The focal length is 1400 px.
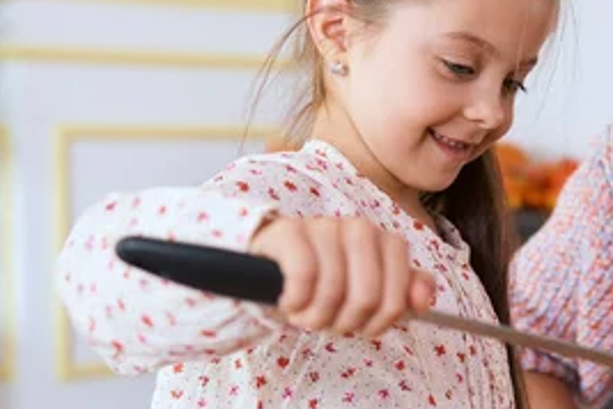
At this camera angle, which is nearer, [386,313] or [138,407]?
[386,313]

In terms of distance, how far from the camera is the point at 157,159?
14.8 ft

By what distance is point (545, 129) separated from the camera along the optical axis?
12.4 feet

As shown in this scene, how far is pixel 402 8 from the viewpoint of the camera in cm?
117

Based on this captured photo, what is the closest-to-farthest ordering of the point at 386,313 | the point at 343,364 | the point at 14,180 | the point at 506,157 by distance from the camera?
the point at 386,313
the point at 343,364
the point at 506,157
the point at 14,180

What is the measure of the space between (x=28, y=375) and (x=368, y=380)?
136 inches

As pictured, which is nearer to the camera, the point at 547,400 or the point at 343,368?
the point at 343,368

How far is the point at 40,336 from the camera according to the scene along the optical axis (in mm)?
4386

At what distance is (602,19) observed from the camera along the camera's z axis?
11.7ft

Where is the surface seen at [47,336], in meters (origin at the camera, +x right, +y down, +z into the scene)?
(-0.79, 0.41, 4.39)

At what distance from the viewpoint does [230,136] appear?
15.2ft

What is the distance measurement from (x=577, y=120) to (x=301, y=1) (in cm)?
241

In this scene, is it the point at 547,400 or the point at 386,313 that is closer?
the point at 386,313

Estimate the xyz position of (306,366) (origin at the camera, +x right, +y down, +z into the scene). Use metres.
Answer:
(0.00, 0.12, 1.06)

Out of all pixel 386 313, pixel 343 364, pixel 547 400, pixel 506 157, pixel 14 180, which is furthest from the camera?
pixel 14 180

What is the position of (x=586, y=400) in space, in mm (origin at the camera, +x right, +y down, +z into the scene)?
(314, 220, 1541)

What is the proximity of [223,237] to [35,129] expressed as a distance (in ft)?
11.9

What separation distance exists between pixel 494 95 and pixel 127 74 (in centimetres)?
340

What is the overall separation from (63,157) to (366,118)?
10.8ft

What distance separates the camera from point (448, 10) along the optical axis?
3.75 ft

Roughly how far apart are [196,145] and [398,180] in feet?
11.1

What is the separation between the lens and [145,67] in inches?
176

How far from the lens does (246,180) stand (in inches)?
39.9
